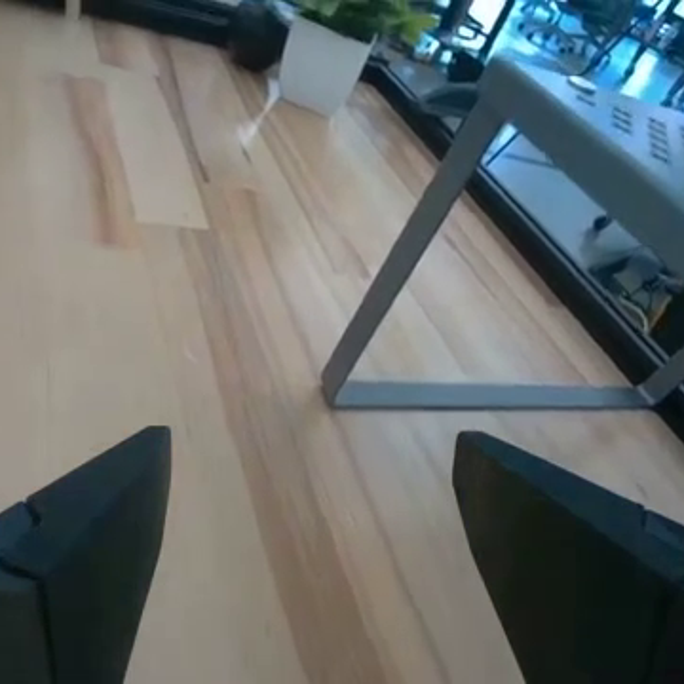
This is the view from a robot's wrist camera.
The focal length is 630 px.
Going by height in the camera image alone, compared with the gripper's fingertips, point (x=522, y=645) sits lower.
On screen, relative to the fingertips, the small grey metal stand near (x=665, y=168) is higher.
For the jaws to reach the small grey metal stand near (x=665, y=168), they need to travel 0.084 m to the right, 0.044 m up and 0.057 m forward.
